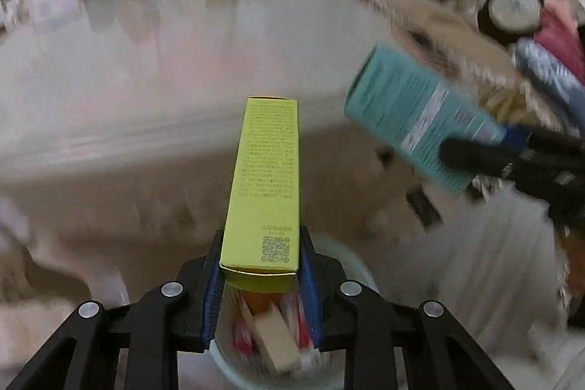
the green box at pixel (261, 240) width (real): 27mm
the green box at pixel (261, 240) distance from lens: 96mm
